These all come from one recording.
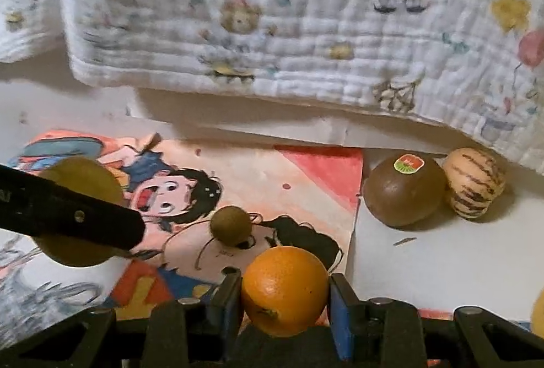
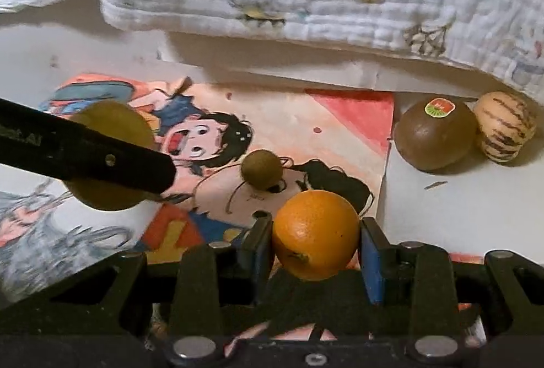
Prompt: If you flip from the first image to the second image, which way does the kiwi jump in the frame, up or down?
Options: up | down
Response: up

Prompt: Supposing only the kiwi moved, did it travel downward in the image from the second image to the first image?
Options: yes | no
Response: yes

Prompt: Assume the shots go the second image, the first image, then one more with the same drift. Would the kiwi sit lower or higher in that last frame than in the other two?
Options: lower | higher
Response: lower

